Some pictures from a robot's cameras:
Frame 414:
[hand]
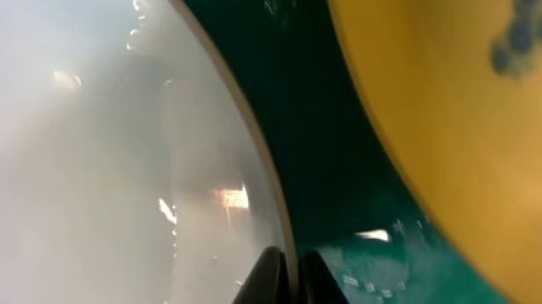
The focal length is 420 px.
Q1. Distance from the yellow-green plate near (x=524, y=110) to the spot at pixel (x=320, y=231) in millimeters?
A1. approx. 51 mm

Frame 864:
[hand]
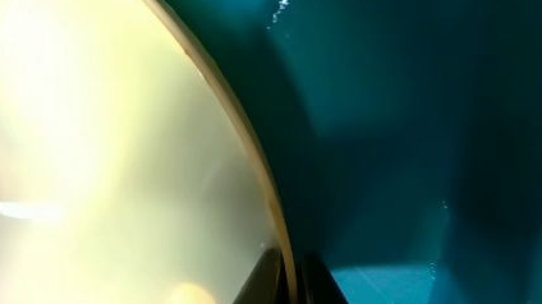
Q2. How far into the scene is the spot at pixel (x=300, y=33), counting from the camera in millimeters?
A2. approx. 80 mm

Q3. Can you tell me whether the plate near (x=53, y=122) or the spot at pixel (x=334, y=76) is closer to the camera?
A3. the spot at pixel (x=334, y=76)

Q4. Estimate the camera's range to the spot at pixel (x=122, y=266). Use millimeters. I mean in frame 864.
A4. approx. 119 mm

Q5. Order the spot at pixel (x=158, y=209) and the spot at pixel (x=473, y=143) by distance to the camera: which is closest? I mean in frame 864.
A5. the spot at pixel (x=473, y=143)

